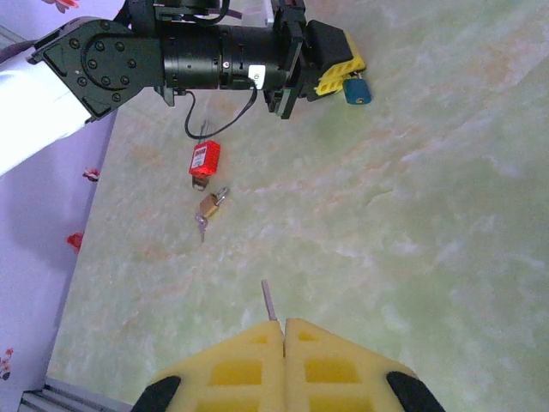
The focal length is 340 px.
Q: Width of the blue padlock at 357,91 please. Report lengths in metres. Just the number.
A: 0.026
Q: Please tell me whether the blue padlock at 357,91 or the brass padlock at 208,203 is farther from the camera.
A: brass padlock
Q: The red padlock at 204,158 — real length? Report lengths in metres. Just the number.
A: 0.068
